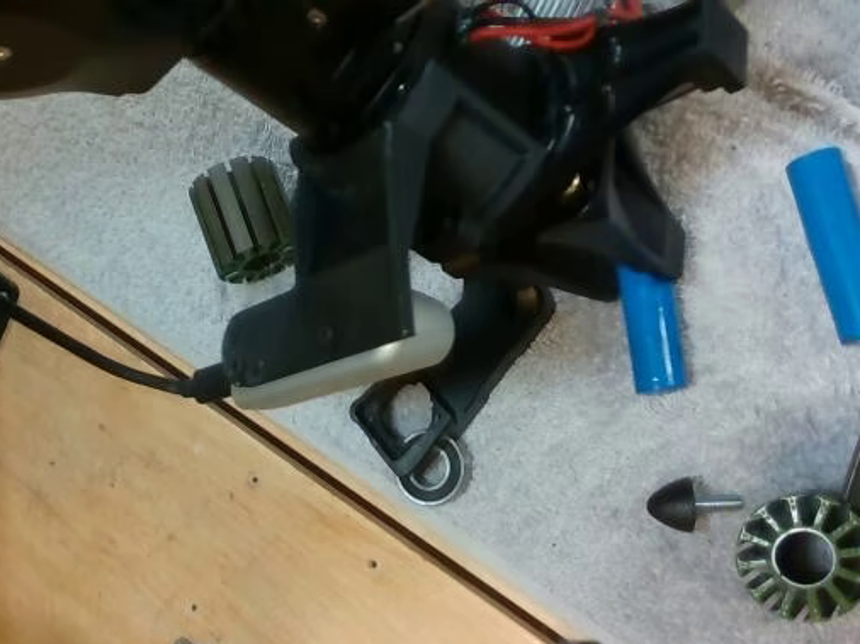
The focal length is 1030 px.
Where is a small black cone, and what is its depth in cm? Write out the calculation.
Position in the image: (682, 503)
Edge pixels: (683, 477), (700, 516)
Size in pixels = √((700 − 683)² + (516 − 477)²) = 43 px
True size ≈ 1.5 cm
Depth = focal length × true size ÷ size in pixels = 1030 × 1.5 ÷ 43 = 35.9 cm
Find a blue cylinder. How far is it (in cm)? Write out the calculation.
Position in the image: (655, 332)
Edge pixels: (646, 272), (663, 391)
Size in pixels = √((663 − 646)² + (391 − 272)²) = 120 px
True size ≈ 4.3 cm
Depth = focal length × true size ÷ size in pixels = 1030 × 4.3 ÷ 120 = 36.9 cm
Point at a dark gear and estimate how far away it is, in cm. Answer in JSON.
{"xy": [796, 558], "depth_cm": 32.6}
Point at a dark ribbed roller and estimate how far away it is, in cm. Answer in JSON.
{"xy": [243, 220], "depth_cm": 43.4}
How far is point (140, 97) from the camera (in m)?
0.507
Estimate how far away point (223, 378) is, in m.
0.327
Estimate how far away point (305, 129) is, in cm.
28.7
